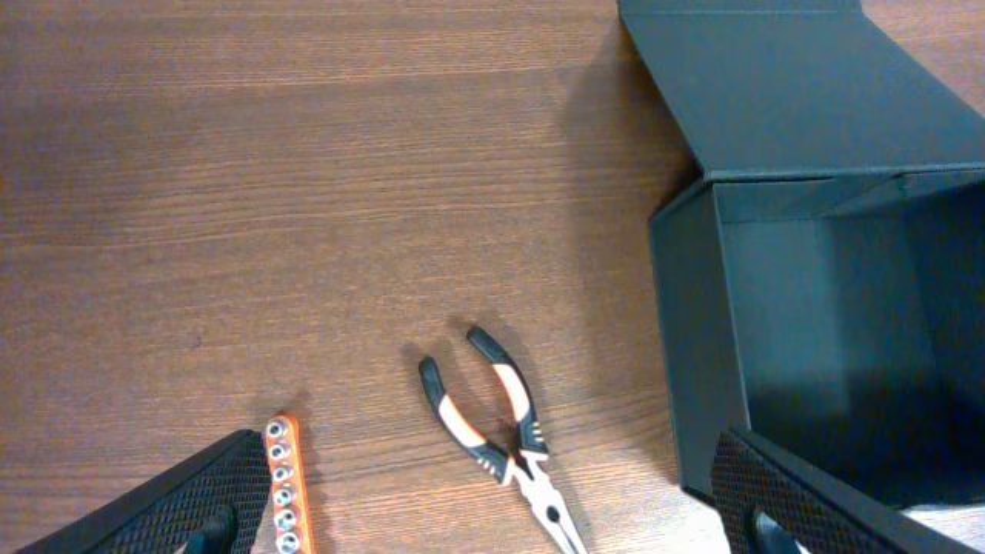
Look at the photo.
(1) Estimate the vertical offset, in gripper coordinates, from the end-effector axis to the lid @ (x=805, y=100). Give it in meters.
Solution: In gripper coordinates, the vertical correction needed to align with the lid @ (x=805, y=100) is 0.034 meters up.
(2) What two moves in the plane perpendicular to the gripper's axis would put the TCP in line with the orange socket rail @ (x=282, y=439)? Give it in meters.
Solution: Move 0.126 meters to the left and 0.145 meters down.
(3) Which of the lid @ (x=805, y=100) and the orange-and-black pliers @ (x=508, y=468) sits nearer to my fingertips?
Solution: The orange-and-black pliers are nearest.
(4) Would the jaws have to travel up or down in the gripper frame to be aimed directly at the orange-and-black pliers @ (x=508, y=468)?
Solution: Move the gripper down.
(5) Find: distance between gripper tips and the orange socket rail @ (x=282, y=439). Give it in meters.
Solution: It's 0.246 meters.
